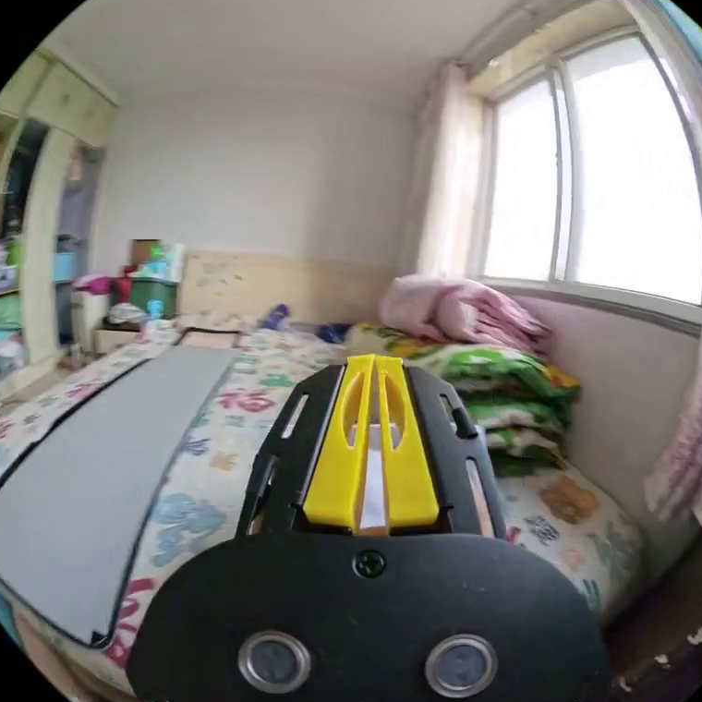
- Less than 8 m between the lens and the spot at (376, 230)? Return a boolean.
= True
- From where this photo was taken, how far away is the spot at (262, 316)? [metres] Digits only.
= 3.0
- Determine whether the spot at (393, 211) is located at a distance greater than 8 m from the camera. Return a boolean.
= False
- does the spot at (189, 260) sit further than 6 m away from the lens
Return a boolean.
= False
- camera to the spot at (490, 338) distance pls
[metres] Digits only.
= 1.0
